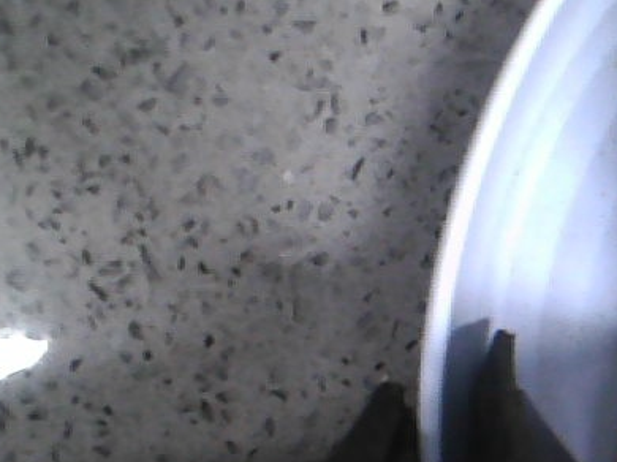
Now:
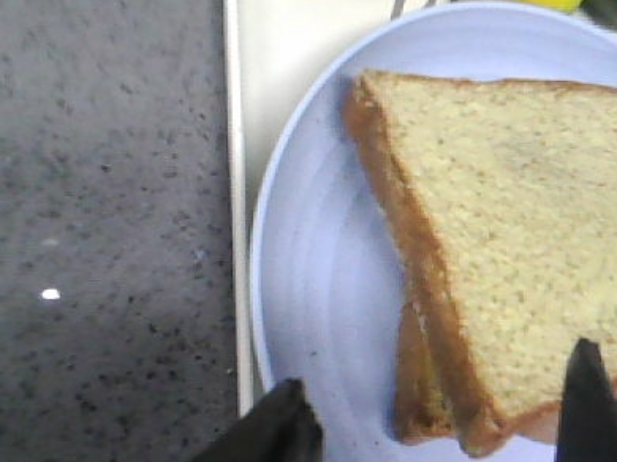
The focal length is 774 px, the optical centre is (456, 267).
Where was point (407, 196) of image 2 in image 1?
moved
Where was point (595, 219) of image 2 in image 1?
out of view
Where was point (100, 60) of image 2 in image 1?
out of view
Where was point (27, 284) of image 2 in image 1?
out of view
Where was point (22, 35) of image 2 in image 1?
out of view
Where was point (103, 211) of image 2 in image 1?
out of view
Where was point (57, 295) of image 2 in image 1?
out of view
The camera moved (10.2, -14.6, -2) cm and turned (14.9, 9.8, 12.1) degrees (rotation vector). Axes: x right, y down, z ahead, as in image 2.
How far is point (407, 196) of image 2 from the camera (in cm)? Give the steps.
In image 1: it moved, so can't triangulate
Depth by eye ≈ 21.0 cm
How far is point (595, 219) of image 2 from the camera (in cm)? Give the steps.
In image 1: out of view, so can't triangulate
Depth by eye ≈ 22.5 cm
